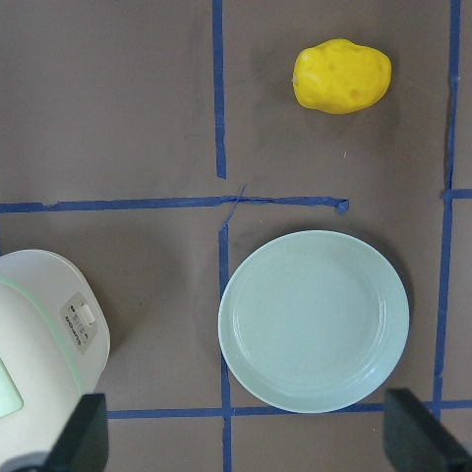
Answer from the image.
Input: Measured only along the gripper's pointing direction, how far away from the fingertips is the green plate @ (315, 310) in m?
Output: 0.327 m
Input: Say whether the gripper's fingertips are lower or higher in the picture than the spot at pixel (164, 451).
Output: higher
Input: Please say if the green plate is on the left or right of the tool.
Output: right
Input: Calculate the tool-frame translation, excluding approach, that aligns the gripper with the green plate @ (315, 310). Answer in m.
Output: 0.102 m right, then 0.053 m down
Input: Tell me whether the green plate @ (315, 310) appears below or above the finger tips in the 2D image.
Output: above
